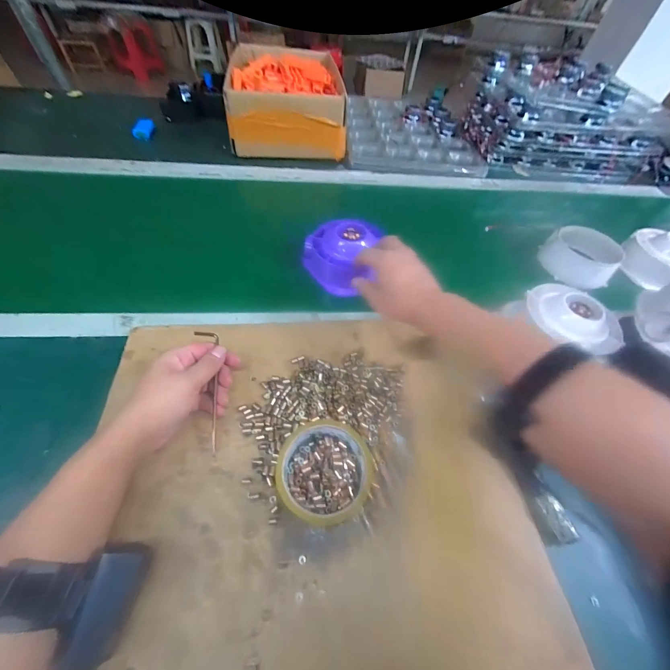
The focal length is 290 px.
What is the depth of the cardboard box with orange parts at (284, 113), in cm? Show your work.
Opposite edges: (223, 102), (346, 102)
Actual size ≈ 32.6 cm
Apparent size = 346 − 223 = 123 px
Depth = focal length × actual size / apparent size = 290 × 32.6 / 123 = 76.9 cm
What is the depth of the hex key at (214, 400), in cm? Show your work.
Opposite edges: (196, 330), (215, 454)
Actual size ≈ 14.0 cm
Apparent size = √((215 − 196)² + (454 − 330)²) = 125 px
Depth = focal length × actual size / apparent size = 290 × 14.0 / 125 = 32.5 cm
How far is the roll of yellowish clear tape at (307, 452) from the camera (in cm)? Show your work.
Opposite edges: (325, 419), (325, 526)
Actual size ≈ 10.8 cm
Apparent size = 526 − 419 = 107 px
Depth = focal length × actual size / apparent size = 290 × 10.8 / 107 = 29.3 cm
